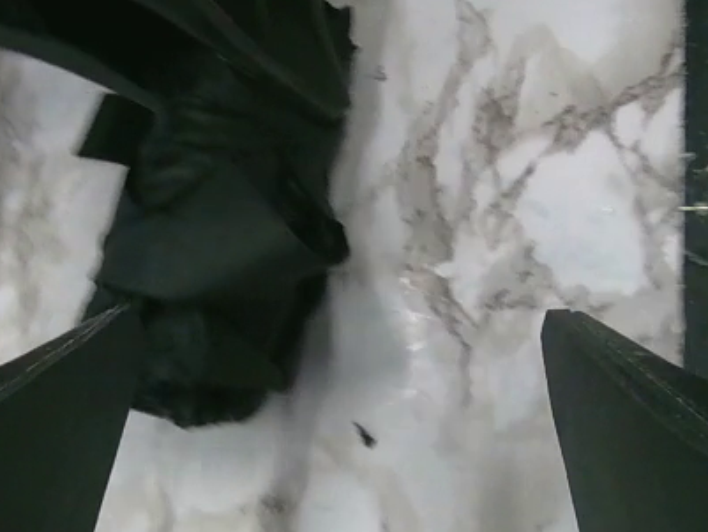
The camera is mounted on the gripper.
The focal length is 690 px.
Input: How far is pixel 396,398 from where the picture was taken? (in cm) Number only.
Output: 21.3
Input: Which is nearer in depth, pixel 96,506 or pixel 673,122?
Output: pixel 96,506
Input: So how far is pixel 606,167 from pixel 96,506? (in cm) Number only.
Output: 17.9
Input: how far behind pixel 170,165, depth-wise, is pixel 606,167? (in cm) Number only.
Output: 3.1
